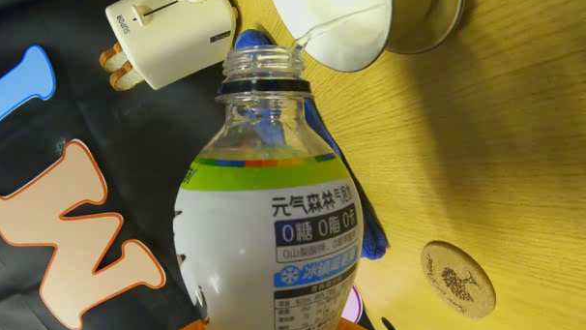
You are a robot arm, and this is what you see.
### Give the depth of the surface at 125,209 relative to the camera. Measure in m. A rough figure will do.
0.51 metres

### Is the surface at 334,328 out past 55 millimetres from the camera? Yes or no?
yes

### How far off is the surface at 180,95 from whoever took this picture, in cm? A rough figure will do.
57 centimetres

